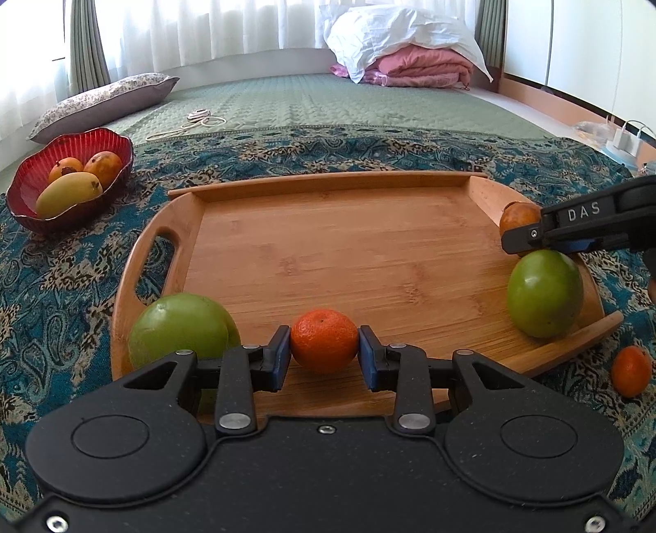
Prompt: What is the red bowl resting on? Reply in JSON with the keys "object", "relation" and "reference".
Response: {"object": "red bowl", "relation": "on", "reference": "patterned cloth"}

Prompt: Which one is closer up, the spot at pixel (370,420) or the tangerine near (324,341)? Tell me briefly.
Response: The spot at pixel (370,420) is closer to the camera.

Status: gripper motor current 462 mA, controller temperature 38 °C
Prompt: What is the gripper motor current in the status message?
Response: 462 mA

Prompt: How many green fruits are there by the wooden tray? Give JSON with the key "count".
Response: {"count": 2}

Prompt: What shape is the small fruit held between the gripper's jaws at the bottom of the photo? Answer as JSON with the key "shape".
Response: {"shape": "round"}

